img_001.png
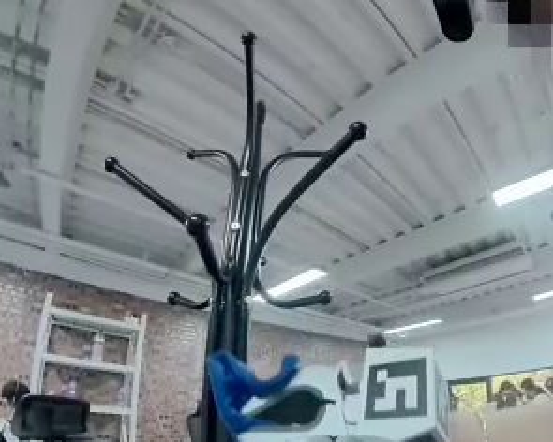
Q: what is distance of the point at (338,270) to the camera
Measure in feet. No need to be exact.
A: 12 feet
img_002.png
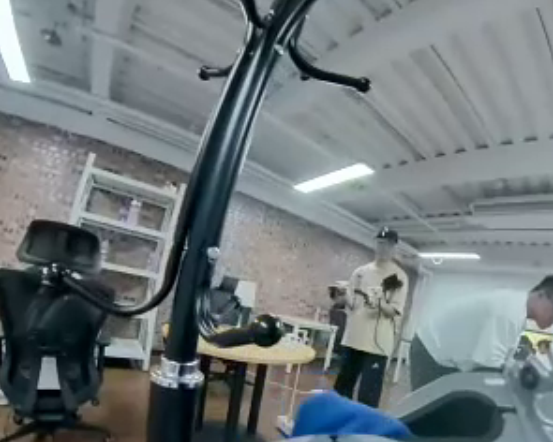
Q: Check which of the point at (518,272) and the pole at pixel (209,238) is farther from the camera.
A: the point at (518,272)
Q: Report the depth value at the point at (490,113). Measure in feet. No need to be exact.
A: 7 feet
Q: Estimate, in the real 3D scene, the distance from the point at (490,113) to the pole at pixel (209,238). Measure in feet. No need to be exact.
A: 9 feet
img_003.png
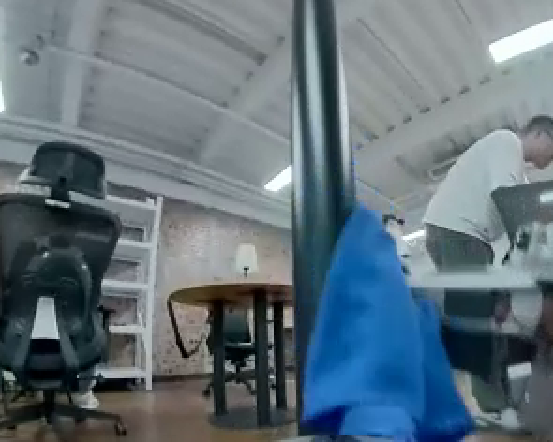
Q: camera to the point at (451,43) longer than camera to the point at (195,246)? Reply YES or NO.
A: NO
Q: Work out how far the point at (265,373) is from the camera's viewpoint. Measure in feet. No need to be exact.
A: 5 feet
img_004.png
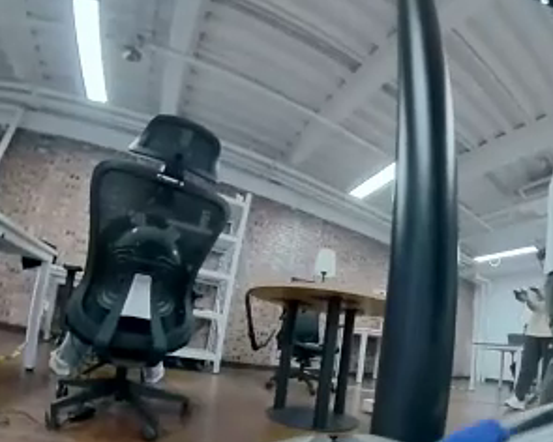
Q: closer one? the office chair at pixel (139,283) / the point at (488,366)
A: the office chair at pixel (139,283)
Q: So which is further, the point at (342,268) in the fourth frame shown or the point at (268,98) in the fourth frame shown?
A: the point at (342,268) in the fourth frame shown
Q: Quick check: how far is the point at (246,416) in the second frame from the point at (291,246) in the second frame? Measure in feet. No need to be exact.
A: 9 feet
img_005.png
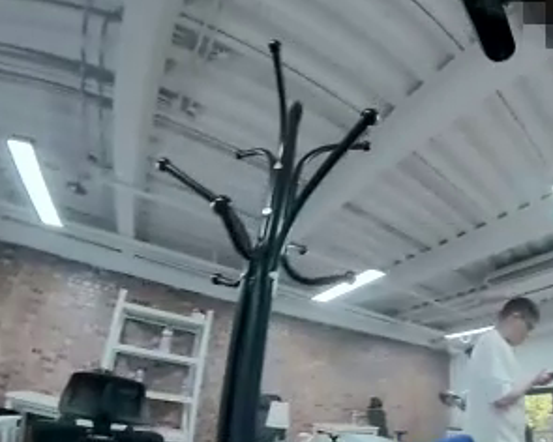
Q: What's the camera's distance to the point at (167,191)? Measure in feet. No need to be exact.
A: 10 feet
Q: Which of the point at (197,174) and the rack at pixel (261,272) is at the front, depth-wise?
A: the rack at pixel (261,272)
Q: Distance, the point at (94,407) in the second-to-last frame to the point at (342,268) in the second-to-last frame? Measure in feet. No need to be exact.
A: 12 feet
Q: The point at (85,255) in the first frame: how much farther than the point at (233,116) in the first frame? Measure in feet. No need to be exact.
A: 3 feet
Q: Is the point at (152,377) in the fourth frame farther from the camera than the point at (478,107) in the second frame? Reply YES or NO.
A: NO
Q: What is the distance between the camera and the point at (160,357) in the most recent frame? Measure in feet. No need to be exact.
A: 9 feet
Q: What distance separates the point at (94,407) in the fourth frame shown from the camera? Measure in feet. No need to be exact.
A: 3 feet
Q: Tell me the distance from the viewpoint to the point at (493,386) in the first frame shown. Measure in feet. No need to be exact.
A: 11 feet
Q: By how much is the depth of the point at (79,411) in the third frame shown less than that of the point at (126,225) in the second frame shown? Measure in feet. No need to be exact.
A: 6 feet
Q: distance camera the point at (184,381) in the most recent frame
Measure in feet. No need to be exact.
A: 10 feet
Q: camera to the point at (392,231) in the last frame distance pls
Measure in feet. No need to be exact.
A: 10 feet
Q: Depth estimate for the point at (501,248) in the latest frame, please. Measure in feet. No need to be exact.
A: 7 feet
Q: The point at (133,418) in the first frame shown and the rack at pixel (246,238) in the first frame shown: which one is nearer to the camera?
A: the rack at pixel (246,238) in the first frame shown
